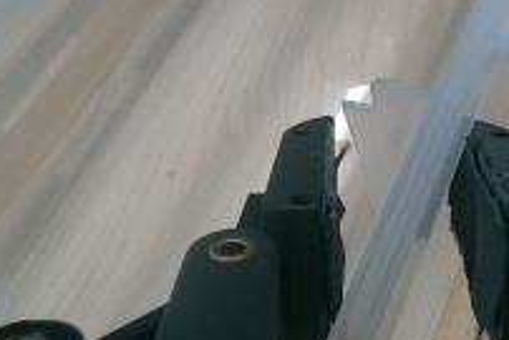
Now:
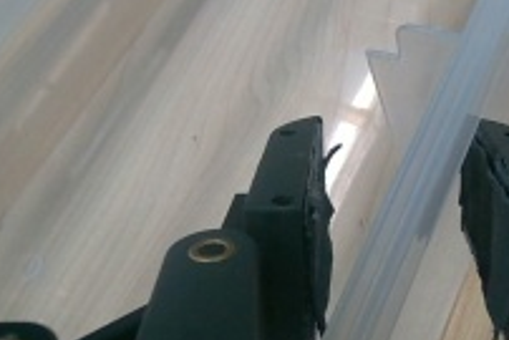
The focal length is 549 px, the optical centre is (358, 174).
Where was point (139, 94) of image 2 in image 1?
[113, 129]
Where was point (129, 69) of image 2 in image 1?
[103, 103]
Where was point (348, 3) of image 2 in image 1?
[325, 39]
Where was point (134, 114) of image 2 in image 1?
[108, 149]
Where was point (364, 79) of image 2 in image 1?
[340, 115]
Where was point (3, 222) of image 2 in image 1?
out of view
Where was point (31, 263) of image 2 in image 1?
out of view
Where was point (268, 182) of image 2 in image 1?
on the gripper
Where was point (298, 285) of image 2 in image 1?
on the gripper
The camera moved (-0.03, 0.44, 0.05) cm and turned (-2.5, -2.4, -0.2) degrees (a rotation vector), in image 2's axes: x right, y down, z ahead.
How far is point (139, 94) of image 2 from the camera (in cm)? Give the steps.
Match in image 1: (113, 129)
Lens distortion: small
With the camera's turn undone = (113, 129) rotated by (2.5, 2.4, 0.2) degrees = (139, 105)
Parallax in y = 105 - 94 = 11 px
Pixels from centre = 105 - 174 = -69 px
Depth = (focal length * move down - pixels from centre * move ahead) / parallax = (549 * 0.44 - (-69) * 0.05) / 11 = (241.56 - (-3.45)) / 11 = 245.01 / 11 = 22.3 cm
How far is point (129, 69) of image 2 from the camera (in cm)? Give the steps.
Match in image 1: (103, 103)
Lens distortion: small
With the camera's turn undone = (103, 103) rotated by (2.5, 2.4, 0.2) degrees = (129, 79)
Parallax in y = 79 - 69 = 10 px
Pixels from centre = 79 - 174 = -95 px
Depth = (focal length * move down - pixels from centre * move ahead) / parallax = (549 * 0.44 - (-95) * 0.05) / 10 = (241.56 - (-4.75)) / 10 = 246.31 / 10 = 24.6 cm
